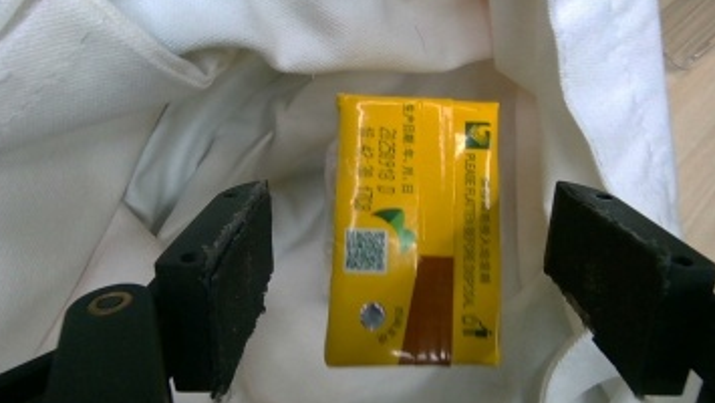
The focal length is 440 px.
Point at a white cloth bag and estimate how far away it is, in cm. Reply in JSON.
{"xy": [154, 59], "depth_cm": 10.5}
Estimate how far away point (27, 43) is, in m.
0.096
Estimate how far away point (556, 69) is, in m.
0.120
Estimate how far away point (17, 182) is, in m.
0.130
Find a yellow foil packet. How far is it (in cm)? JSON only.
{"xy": [415, 275], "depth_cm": 9.9}
